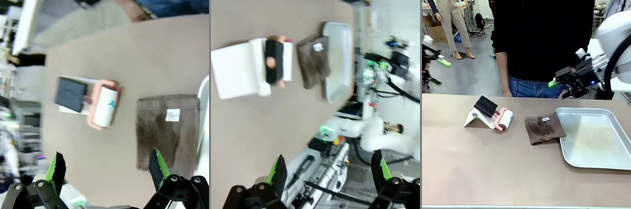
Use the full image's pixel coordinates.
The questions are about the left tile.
<question>What's the extra depth of pixel column 117, row 22 beyond the cloth at column 166, row 130? (in millimeters) Leave out the unit.</question>
<answer>1249</answer>
<question>Give the range difference of pixel column 100, row 194 relative to pixel column 202, row 36. (in millimeters) Leave out the unit.</question>
<answer>214</answer>
<question>From the camera's point of view, is pixel column 55, row 59 or pixel column 144, row 55 farther away?</question>
<answer>pixel column 55, row 59</answer>
<question>What depth would a depth sensor at the camera report for pixel column 136, row 69? (in millimeters) Leave out the unit.</question>
<answer>375</answer>
<question>If I'm looking through this camera, how far away is pixel column 171, row 199? (in millimeters) Leave out the unit.</question>
<answer>73</answer>
